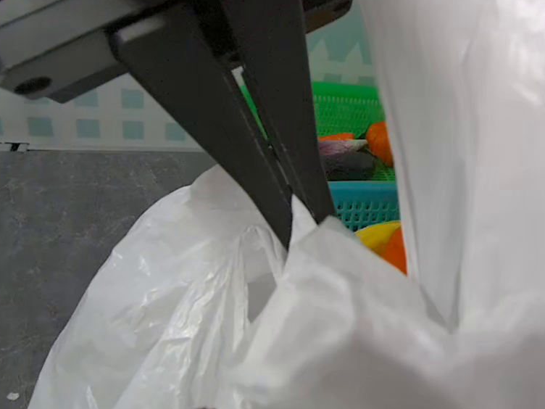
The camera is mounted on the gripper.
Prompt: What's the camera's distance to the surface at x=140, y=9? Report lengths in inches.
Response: 4.6 in

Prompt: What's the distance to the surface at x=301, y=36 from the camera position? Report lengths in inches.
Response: 4.7 in

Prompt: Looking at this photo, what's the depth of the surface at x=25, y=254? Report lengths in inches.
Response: 22.1 in

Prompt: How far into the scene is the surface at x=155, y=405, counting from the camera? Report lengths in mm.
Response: 161 mm

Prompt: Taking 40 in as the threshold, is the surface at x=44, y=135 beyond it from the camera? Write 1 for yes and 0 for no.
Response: 0

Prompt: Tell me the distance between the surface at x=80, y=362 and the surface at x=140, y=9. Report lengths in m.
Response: 0.115 m

